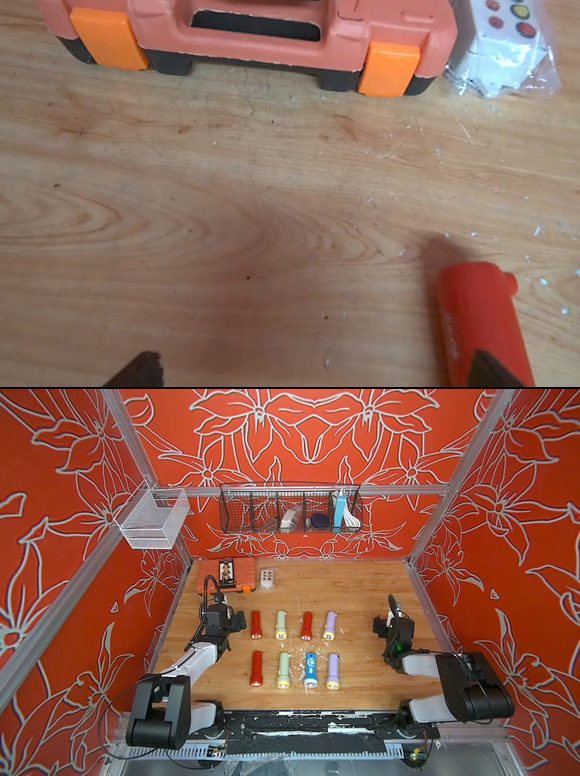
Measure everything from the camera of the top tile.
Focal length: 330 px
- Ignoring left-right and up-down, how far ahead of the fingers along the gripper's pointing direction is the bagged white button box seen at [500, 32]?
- around 19.8 centimetres
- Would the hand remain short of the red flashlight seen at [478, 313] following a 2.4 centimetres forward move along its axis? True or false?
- true
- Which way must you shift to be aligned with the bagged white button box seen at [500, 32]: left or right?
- right
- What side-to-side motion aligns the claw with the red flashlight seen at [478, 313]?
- 8.2 centimetres right
